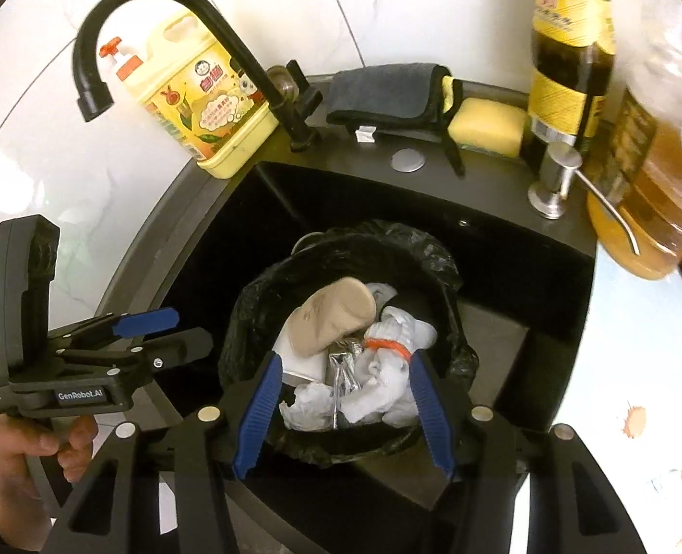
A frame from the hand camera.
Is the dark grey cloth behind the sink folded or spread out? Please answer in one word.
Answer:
Folded
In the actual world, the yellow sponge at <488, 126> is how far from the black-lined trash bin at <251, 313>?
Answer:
31.8 cm
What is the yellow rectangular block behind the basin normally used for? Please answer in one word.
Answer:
Cleaning
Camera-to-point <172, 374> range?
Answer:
30.0 cm
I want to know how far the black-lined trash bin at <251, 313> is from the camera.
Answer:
32.4 cm
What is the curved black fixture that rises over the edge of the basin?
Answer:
It is a faucet.
